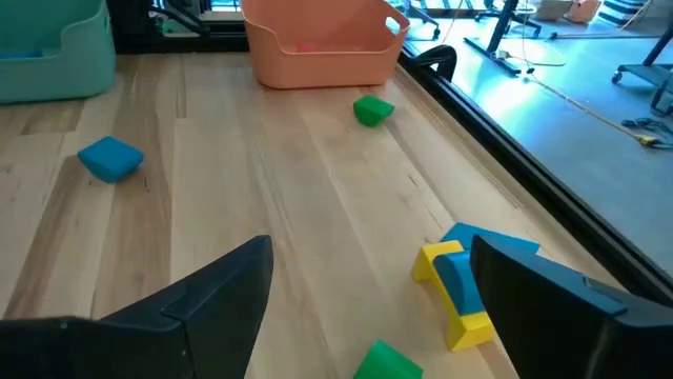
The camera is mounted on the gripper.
- distance camera to the spot at pixel [20, 120]: 0.33 m
- the spot at pixel [524, 330]/the spot at pixel [556, 59] farther from lens: the spot at pixel [556, 59]
- 3D dist the spot at pixel [556, 59] to the spot at pixel [465, 78]: 1.15 m
- Distance (the spot at pixel [20, 120], the spot at pixel [534, 24]): 4.17 m
- farther one between the spot at pixel [465, 78] and the spot at pixel [607, 210]: the spot at pixel [465, 78]
- the spot at pixel [212, 182] z-depth: 0.29 m
- distance between the spot at pixel [524, 330] and the spot at pixel [212, 182]: 0.27 m
- the spot at pixel [534, 24] distance to camera: 3.45 m
